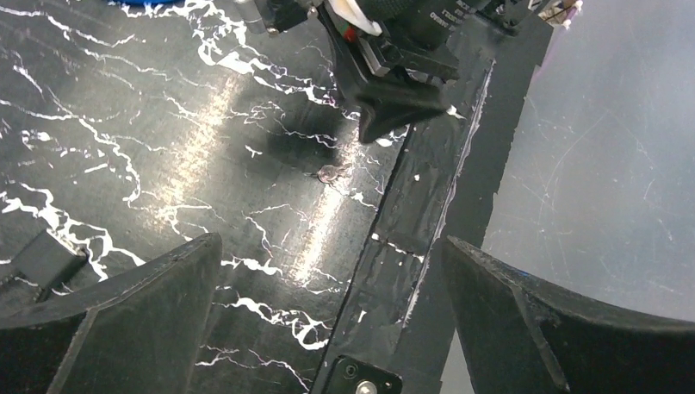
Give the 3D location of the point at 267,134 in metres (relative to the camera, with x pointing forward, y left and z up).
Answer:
(0.343, 0.074, 0.058)

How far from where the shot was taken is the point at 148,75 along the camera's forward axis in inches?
12.45

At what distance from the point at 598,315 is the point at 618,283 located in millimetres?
486

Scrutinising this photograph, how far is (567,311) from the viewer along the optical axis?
0.075m

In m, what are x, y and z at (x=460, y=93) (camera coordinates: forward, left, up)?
(0.423, -0.127, 0.116)

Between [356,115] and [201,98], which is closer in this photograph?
[201,98]

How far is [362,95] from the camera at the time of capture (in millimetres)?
200

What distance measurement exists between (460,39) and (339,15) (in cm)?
29.0

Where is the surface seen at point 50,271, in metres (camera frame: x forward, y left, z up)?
(0.258, 0.214, -0.053)

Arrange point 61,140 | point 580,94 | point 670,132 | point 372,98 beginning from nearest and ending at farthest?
point 372,98
point 61,140
point 580,94
point 670,132

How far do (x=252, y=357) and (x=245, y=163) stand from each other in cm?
16.9

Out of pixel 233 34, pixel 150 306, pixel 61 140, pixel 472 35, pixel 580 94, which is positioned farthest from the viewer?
pixel 580 94

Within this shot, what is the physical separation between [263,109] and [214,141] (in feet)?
0.176

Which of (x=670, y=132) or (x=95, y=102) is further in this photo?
(x=670, y=132)

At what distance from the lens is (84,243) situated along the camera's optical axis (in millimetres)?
284

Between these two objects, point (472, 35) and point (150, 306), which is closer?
point (150, 306)

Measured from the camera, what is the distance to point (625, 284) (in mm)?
464

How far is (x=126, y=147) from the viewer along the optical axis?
0.303 metres

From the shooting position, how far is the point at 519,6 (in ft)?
1.520

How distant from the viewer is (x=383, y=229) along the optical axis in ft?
1.218

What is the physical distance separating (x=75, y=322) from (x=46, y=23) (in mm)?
345

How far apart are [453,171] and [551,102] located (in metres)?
0.173

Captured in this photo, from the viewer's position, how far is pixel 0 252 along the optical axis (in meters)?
0.265
